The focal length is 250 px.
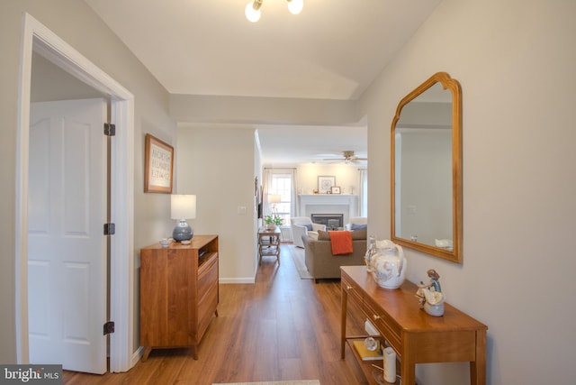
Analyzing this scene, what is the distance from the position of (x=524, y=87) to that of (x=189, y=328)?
2614 mm

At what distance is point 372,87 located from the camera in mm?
2475

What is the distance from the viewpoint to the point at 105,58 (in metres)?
1.71

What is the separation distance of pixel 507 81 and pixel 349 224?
19.4ft

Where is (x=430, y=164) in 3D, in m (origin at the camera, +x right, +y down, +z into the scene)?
(0.93, -0.18, 1.62)

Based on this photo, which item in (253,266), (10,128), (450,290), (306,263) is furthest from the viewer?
(306,263)

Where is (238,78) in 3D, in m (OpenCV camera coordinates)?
(-0.48, -1.11, 2.44)

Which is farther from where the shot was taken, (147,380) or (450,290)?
(147,380)

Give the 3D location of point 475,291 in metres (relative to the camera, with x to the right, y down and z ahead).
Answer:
(0.93, 0.49, 1.23)

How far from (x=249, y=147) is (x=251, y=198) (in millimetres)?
856

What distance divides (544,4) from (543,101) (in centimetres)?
36

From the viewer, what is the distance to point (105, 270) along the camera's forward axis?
191cm

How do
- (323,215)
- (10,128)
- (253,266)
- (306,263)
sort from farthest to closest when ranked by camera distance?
(323,215) > (306,263) > (253,266) > (10,128)

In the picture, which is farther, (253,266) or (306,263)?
(306,263)

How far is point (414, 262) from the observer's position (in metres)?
1.76

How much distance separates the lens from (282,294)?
11.9ft

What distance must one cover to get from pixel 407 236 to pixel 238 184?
290 centimetres

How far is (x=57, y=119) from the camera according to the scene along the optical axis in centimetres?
193

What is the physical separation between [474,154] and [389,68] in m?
1.24

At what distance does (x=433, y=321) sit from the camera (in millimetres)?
1188

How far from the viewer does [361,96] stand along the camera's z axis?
9.04 ft

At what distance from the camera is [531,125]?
96 cm

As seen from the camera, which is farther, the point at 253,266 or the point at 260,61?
the point at 253,266
